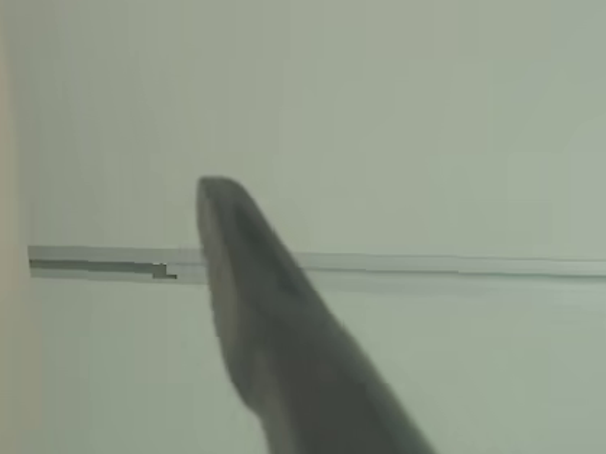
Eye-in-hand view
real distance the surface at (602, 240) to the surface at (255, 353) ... 75.2 cm
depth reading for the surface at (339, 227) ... 75.0 cm
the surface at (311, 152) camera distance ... 69.8 cm
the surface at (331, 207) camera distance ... 73.8 cm
